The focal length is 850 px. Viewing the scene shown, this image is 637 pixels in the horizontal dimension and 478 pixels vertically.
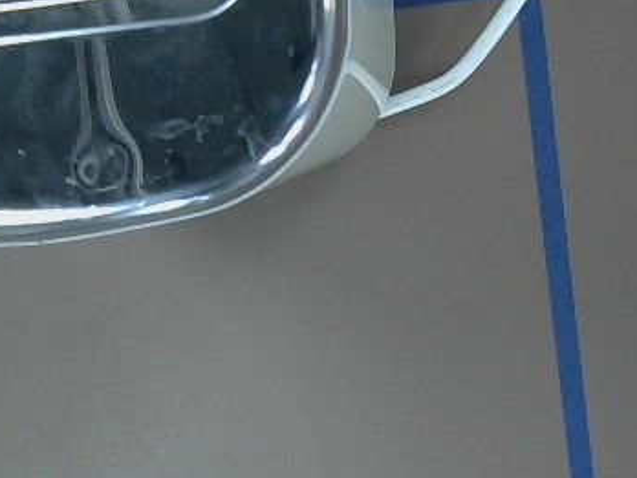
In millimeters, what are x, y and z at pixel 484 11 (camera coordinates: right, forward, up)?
(67, 336, 92)

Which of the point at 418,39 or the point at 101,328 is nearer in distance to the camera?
the point at 418,39

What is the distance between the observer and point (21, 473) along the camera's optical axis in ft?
1.317

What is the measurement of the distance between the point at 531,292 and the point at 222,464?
155mm

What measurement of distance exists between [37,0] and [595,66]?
0.231m

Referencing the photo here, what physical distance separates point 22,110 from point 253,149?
49 millimetres

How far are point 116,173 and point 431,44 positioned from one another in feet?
0.633

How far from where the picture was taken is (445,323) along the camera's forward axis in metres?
0.361

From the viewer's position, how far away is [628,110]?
1.097 feet

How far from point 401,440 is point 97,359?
0.449 ft

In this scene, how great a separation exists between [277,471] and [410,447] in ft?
0.196

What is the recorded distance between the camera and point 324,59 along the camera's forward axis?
174 mm

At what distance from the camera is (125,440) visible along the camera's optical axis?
39.1 centimetres

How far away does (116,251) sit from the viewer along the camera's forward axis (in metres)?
0.378

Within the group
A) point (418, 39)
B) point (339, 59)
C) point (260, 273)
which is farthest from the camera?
point (260, 273)

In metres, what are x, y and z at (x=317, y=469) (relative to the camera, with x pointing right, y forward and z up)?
(0.000, 0.380, -0.101)

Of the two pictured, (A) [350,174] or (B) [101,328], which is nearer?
(A) [350,174]

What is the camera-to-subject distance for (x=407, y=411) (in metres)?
0.370

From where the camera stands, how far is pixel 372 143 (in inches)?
13.90

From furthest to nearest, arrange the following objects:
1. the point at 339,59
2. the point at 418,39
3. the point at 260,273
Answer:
the point at 260,273 > the point at 418,39 > the point at 339,59

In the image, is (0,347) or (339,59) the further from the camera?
(0,347)

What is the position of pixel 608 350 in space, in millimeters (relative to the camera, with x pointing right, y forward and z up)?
(123, 352, -48)

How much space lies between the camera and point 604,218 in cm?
34.3
